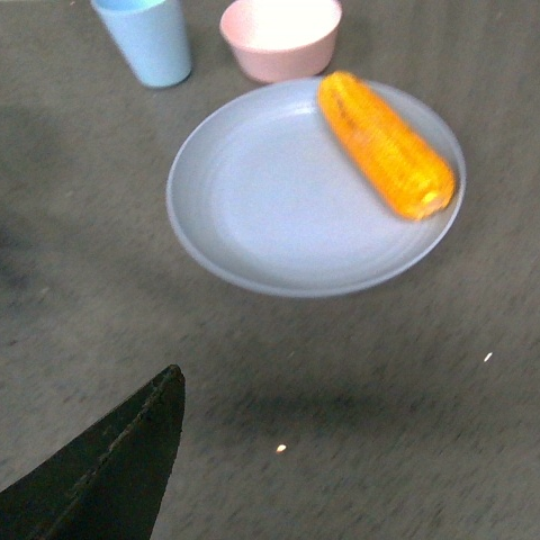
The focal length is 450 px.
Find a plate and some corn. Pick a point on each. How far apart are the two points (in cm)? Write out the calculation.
Plate: pixel (275, 210), depth ~ 35.1 cm
Corn: pixel (412, 177), depth ~ 30.9 cm
Gap across the image ~ 10.1 cm
Depth gap = 35.1 - 30.9 = 4.2 cm
Distance = sqrt(gap across the image**2 + depth gap**2) = sqrt(10.1**2 + 4.2**2) = 10.9 cm
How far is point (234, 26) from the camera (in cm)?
45.8
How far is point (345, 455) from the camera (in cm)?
25.5
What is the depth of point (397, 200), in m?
0.319
